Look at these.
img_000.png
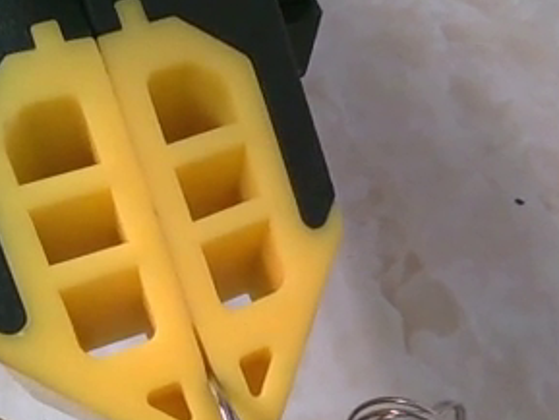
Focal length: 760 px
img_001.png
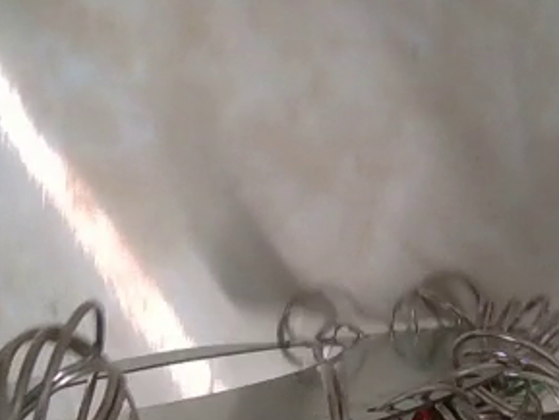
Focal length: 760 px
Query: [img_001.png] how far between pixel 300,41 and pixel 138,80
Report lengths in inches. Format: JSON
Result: {"estimate_in": 2.1}
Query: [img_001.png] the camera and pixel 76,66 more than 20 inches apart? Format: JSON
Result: {"estimate": false}
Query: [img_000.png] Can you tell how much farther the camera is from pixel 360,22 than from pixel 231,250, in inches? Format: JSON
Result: {"estimate_in": 11.3}
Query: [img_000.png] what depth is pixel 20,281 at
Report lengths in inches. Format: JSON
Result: {"estimate_in": 3.9}
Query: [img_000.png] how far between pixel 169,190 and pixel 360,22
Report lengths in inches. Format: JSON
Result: {"estimate_in": 12.3}
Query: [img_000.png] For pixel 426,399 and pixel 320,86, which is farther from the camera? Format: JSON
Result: {"estimate": "pixel 320,86"}
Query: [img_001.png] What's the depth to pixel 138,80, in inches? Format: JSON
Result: {"estimate_in": 9.9}
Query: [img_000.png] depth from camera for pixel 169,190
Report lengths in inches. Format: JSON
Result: {"estimate_in": 4.1}
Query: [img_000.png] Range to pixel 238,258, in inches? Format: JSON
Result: {"estimate_in": 4.4}
